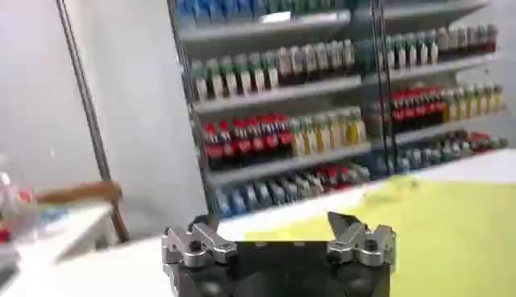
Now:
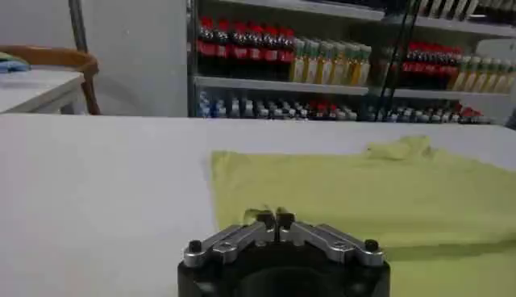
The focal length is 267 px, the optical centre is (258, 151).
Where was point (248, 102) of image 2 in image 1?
[263, 187]
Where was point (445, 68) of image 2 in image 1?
[434, 105]
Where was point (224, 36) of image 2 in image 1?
[227, 136]
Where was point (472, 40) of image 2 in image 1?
[450, 75]
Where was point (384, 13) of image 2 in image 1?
[359, 78]
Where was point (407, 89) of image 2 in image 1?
[407, 132]
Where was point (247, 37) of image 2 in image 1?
[248, 131]
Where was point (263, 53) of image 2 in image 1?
[264, 141]
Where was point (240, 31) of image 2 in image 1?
[240, 128]
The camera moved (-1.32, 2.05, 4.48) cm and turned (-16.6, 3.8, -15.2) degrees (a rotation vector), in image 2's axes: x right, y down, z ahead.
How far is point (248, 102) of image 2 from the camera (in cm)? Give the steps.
Same point in image 1: (263, 187)
Lens distortion: small
Without the rotation = (263, 187) rotated by (16.6, -3.8, 15.2) degrees = (246, 108)
Disparity in y = 108 - 102 = 6 px, too small to triangulate
Estimated depth ~ 136.9 cm
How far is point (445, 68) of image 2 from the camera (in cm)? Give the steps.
Same point in image 1: (434, 105)
Lens distortion: small
Without the rotation = (434, 105) rotated by (16.6, -3.8, 15.2) degrees = (437, 73)
Disparity in x = 437 - 445 = -8 px, too small to triangulate
Estimated depth ~ 146.2 cm
